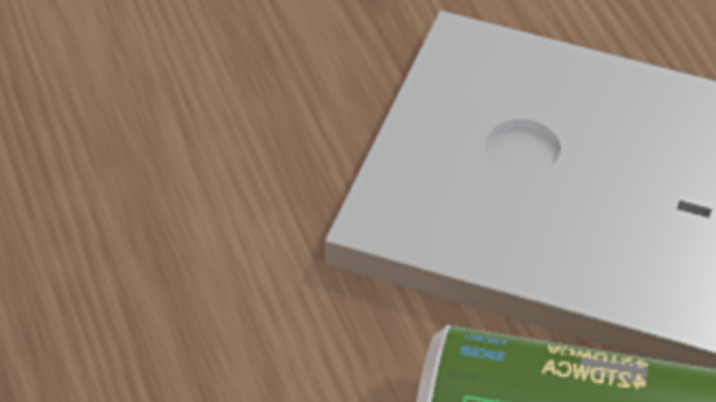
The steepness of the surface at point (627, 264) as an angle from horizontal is 0°.
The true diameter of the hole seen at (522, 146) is 3 centimeters.
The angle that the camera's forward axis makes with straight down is 41°.
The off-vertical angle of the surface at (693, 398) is 83°.
